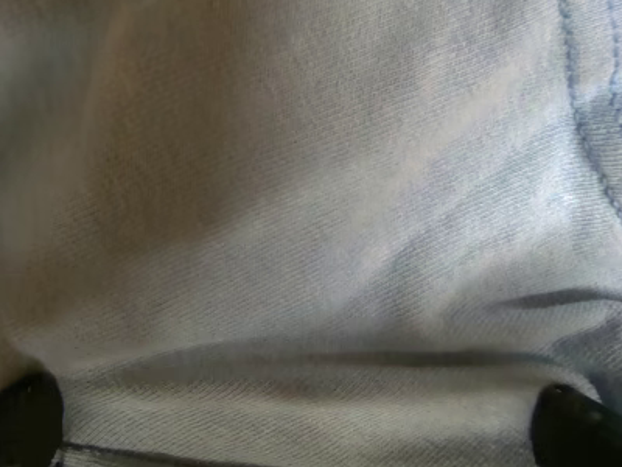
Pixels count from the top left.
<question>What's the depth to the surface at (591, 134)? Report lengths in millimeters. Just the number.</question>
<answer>90</answer>
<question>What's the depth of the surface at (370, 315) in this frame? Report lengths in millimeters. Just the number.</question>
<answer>94</answer>
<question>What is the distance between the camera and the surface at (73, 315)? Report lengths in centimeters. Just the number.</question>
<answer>9.0</answer>
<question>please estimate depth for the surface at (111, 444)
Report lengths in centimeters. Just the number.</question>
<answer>9.7</answer>
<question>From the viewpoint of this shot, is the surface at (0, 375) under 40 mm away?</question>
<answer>no</answer>
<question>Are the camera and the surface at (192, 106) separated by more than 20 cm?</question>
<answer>no</answer>
